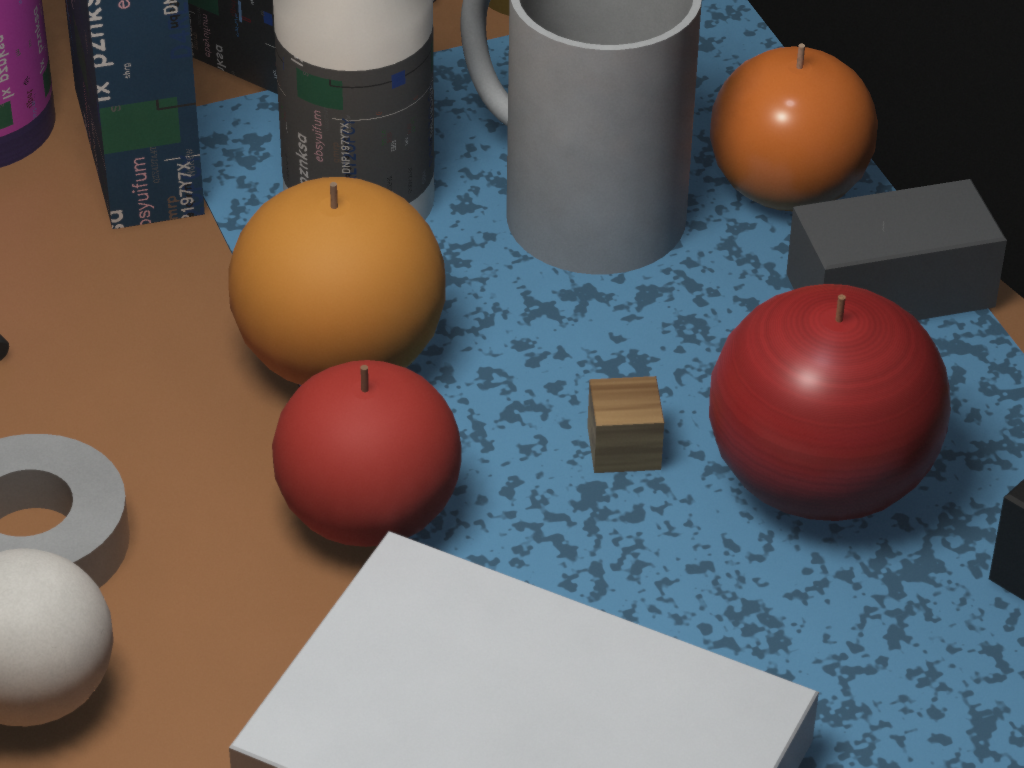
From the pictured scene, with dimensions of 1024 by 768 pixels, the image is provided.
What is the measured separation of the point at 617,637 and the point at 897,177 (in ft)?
2.789

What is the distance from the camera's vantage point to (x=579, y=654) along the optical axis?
917mm

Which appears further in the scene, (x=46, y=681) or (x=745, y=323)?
(x=745, y=323)

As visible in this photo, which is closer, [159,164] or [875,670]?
[875,670]

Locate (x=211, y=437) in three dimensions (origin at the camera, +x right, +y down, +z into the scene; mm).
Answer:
(-108, 19, 1026)

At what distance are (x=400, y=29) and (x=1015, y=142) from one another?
25.88 inches

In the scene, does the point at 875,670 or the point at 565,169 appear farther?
the point at 565,169

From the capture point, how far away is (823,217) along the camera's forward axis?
106.4 centimetres

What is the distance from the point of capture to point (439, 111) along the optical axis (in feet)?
3.820

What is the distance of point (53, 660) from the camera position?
0.893 meters

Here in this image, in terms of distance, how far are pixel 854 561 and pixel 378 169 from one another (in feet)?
0.784

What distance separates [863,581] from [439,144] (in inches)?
11.01

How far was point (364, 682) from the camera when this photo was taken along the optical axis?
0.907 metres

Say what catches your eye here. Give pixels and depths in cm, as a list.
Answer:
- block (903, 247): 105.2 cm

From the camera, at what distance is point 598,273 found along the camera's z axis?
3.581 feet

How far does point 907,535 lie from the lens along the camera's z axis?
3.259ft

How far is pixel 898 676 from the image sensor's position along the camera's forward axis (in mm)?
946

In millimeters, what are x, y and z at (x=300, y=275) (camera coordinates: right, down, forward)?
(-73, -38, 994)
